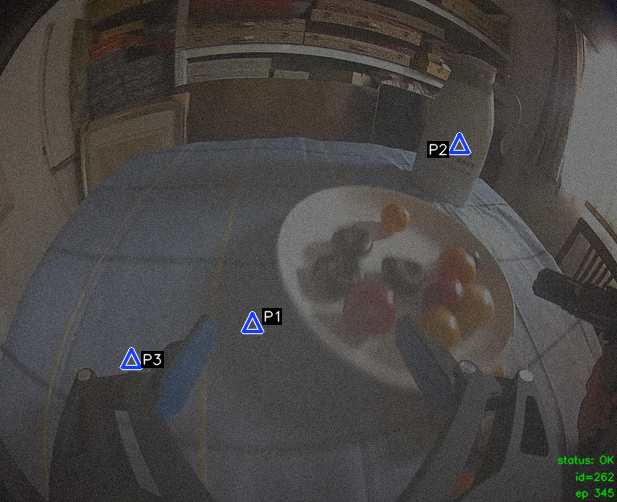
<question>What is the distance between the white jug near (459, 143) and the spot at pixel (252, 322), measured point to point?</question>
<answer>42 centimetres</answer>
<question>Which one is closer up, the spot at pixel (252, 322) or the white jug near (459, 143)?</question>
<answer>the spot at pixel (252, 322)</answer>
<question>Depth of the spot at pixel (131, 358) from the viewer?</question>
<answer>14 centimetres</answer>
